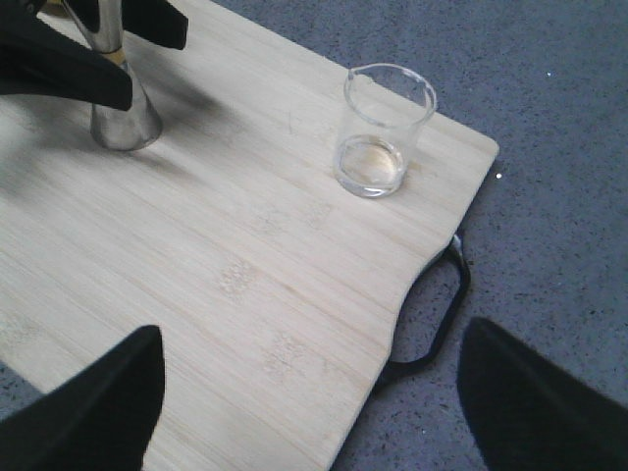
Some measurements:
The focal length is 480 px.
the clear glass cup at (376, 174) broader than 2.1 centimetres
yes
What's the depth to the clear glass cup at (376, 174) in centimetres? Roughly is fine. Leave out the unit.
27
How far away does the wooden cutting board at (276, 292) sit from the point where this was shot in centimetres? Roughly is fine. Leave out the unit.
24
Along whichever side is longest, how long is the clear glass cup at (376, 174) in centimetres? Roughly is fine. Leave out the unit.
7
